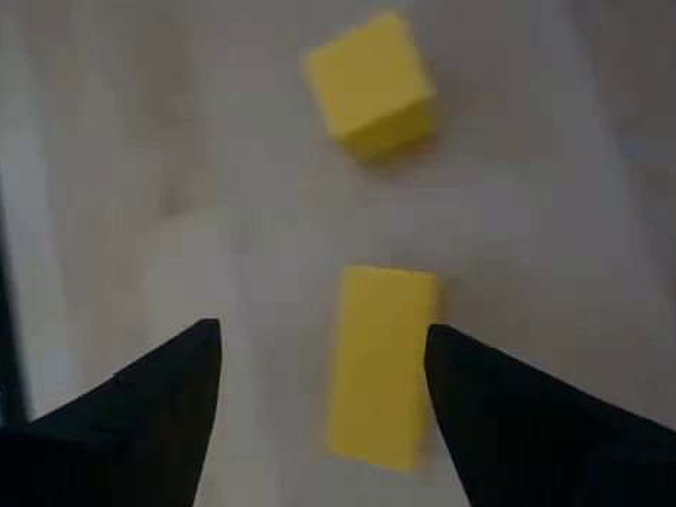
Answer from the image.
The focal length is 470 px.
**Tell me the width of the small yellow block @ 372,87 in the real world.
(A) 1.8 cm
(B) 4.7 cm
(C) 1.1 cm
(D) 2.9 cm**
D

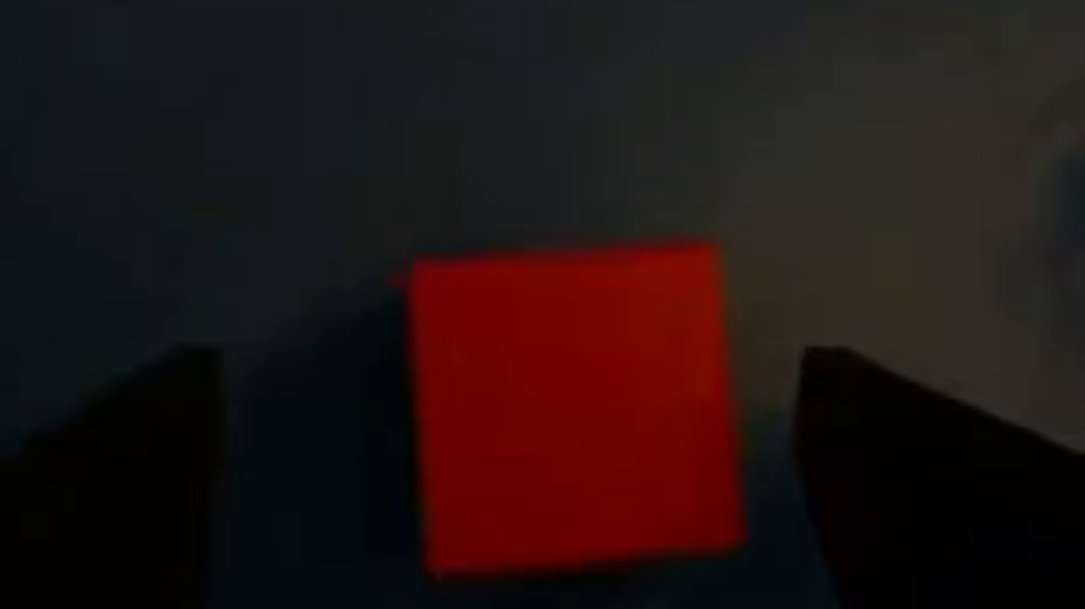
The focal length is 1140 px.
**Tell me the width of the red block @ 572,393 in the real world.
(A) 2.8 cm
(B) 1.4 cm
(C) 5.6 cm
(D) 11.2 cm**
A

